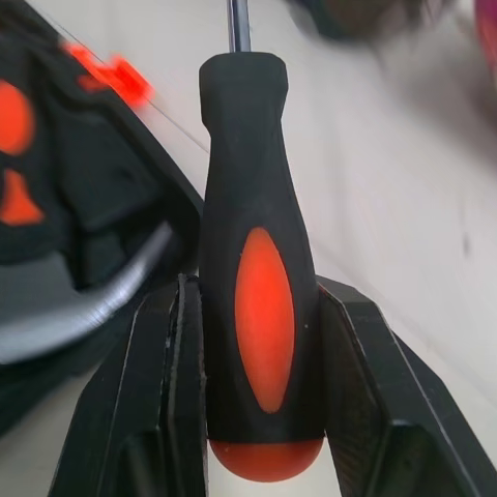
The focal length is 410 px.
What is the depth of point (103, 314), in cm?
14.4
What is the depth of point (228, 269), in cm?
8.1
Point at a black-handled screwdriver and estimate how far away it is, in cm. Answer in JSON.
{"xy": [266, 411], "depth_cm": 7.3}
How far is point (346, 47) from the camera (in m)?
0.312
